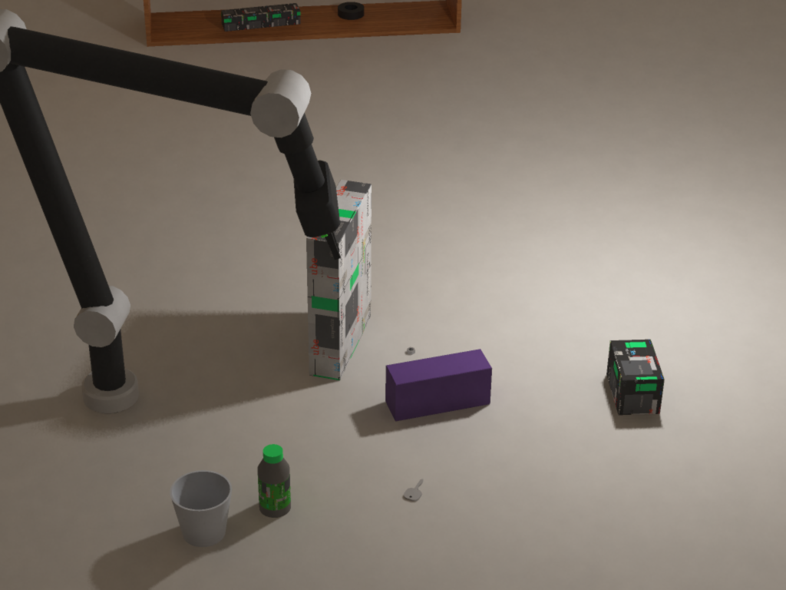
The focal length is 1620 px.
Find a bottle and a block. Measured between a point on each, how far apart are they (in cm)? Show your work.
Bottle: pixel (274, 482), depth: about 242.7 cm
Block: pixel (437, 384), depth: about 264.6 cm
Gap across the image: about 28.5 cm
Depth gap = 264.6 - 242.7 = 21.9 cm
Total distance = sqrt(gap across the image^2 + depth gap^2) = sqrt(28.5^2 + 21.9^2) = 35.9 cm
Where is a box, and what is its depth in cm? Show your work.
Location: (340, 284)
Edge pixels: (338, 183), (338, 379)
Size in the image = 379 - 183 = 196 px
True size: about 33.4 cm
Depth = focal length * true size / size in the image = 1620 * 33.4 / 196 = 276.1 cm
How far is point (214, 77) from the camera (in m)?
2.295
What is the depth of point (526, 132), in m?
3.501
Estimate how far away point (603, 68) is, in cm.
376.4
